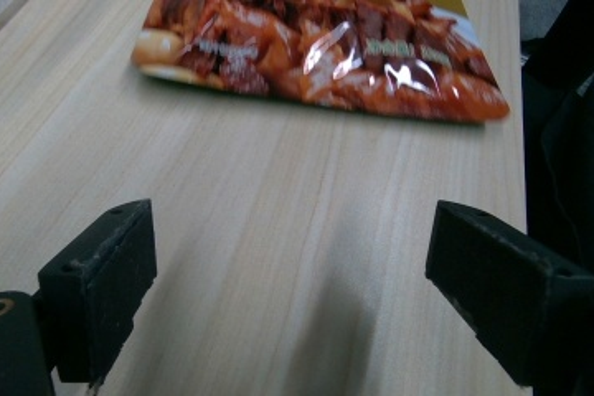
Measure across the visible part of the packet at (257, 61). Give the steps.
Real span: about 16.0 cm
Opposite edges: (132, 61), (485, 61)
Span in the image = 485 - 132 = 353 px
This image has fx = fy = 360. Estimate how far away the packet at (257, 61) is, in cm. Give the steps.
Distance = focal length * real span / span in the image = 360 * 16.0 / 353 = 16.3 cm
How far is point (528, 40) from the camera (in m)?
1.159
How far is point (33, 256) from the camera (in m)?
0.112
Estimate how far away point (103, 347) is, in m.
0.067
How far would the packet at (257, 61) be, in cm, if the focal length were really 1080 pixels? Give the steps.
Distance = focal length * real span / span in the image = 1080 * 16.0 / 353 = 49.0 cm
